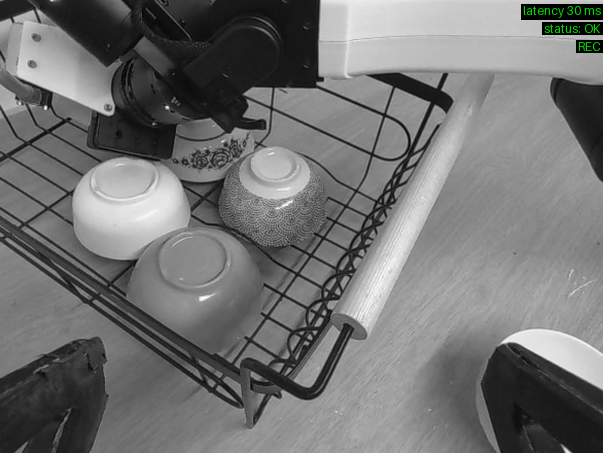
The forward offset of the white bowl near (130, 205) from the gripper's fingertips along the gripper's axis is 254 millimetres.
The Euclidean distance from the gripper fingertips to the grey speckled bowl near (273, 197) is 293 millimetres.
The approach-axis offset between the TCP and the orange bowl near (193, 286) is 179 millimetres.
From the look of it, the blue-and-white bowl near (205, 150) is 427 millimetres from the camera.
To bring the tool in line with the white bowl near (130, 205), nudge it left.
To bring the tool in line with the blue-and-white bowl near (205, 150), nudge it left.
